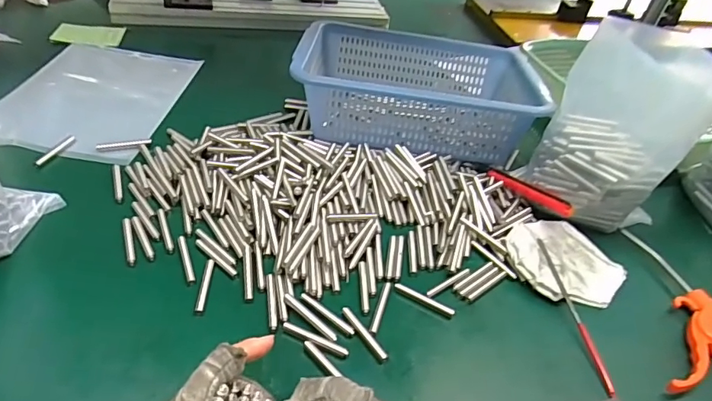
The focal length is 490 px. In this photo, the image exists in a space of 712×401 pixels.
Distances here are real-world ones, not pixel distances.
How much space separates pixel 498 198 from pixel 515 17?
2.193 feet

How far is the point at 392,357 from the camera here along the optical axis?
0.40m

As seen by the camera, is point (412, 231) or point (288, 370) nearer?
point (288, 370)

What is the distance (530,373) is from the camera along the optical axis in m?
0.41

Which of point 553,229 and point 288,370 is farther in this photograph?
point 553,229

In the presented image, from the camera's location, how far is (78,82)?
0.66m

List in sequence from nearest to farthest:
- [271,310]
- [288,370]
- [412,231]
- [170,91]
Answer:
[288,370]
[271,310]
[412,231]
[170,91]

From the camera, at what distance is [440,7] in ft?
3.85

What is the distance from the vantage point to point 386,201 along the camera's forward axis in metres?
0.55

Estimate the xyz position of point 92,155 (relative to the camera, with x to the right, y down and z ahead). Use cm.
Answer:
(-30.2, -5.2, 55.8)

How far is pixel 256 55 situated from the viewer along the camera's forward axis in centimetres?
96.0

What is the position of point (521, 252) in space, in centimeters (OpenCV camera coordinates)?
(16.5, 5.2, 48.6)

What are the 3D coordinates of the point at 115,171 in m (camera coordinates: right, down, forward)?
(-0.265, -0.032, 0.537)

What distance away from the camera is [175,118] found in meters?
0.66

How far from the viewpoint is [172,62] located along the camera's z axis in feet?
2.46

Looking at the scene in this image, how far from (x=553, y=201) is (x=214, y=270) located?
36.0 cm

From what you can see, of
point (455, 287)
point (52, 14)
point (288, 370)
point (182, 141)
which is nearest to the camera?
point (288, 370)

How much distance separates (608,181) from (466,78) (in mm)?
311

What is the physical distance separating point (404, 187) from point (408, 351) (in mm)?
204

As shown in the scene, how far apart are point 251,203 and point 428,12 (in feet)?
2.75

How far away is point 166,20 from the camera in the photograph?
0.85m

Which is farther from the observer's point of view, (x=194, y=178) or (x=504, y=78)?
(x=504, y=78)

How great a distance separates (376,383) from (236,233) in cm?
20.0
